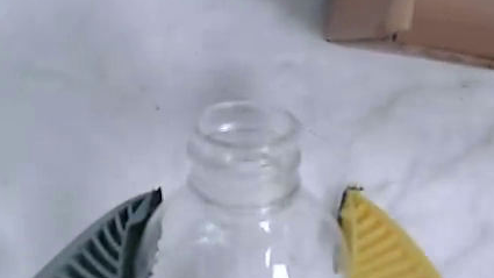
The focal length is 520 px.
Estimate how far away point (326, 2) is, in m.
0.152
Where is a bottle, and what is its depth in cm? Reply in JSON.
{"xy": [240, 276], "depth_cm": 10.7}
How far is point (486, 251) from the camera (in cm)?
16.3
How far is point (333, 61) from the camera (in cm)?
15.4
